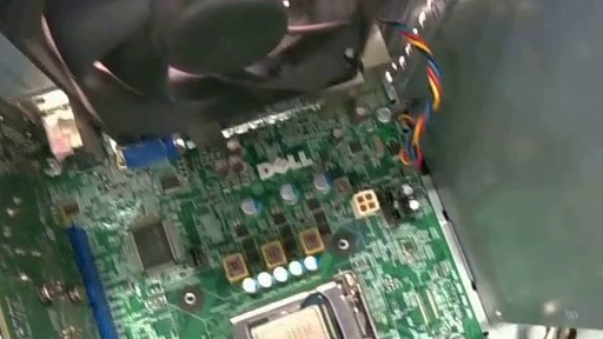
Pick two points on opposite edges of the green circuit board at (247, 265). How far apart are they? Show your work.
Actual size: about 18.1 cm
Endpoints: (7, 332), (436, 213)
Size in the image = sqrt((436 - 7)^2 + (332 - 213)^2) = 445 px
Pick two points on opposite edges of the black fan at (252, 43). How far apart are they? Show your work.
Actual size: about 9.4 cm
Endpoints: (54, 43), (363, 43)
Size in the image = 363 - 54 = 309 px
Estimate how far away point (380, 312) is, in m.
0.225
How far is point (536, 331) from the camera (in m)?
0.243
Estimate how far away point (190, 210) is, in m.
0.220
